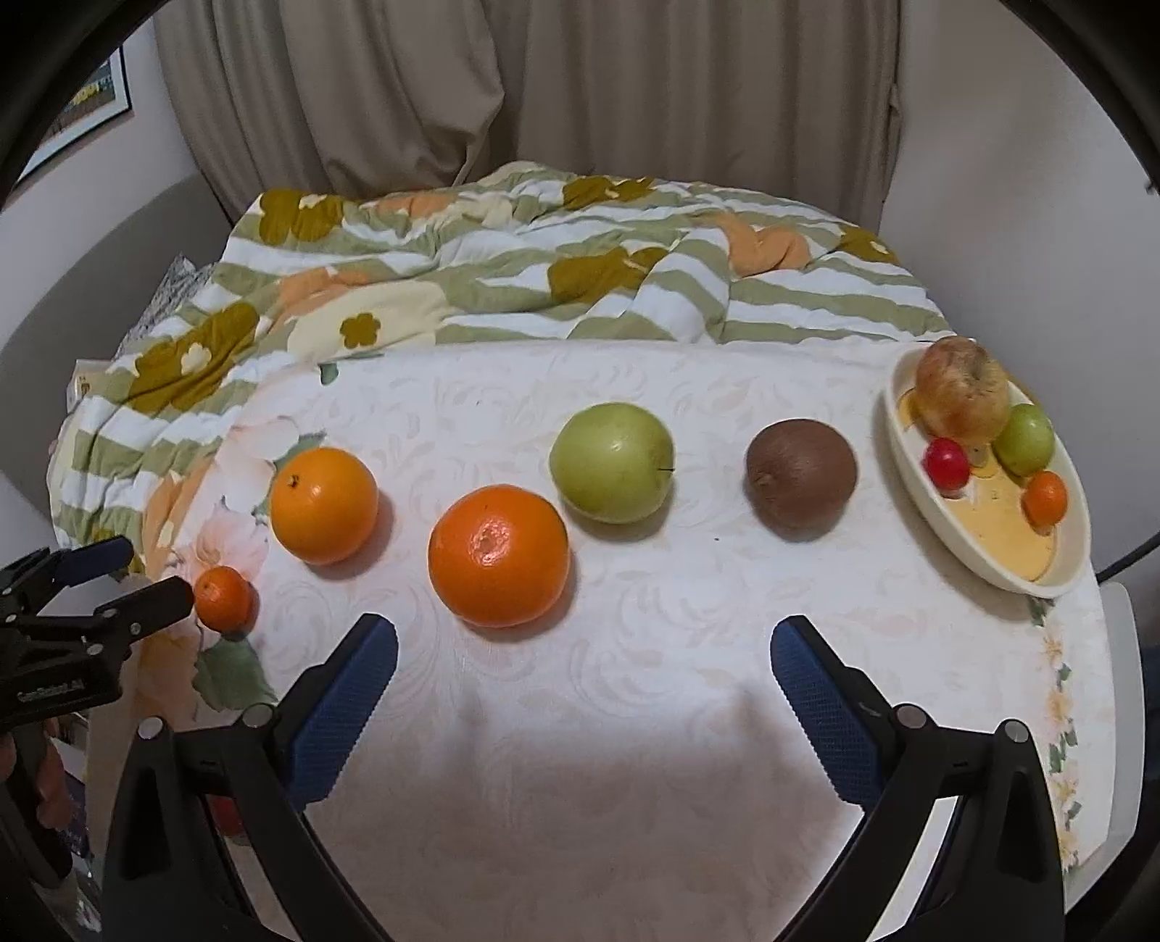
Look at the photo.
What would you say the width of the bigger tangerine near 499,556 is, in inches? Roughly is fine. 2 inches.
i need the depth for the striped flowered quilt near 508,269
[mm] 661 millimeters.
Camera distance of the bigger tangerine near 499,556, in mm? 159 millimeters.
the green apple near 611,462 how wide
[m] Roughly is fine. 0.05 meters.
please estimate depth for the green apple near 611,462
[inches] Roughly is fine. 7 inches.
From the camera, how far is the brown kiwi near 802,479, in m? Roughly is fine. 0.18 meters.
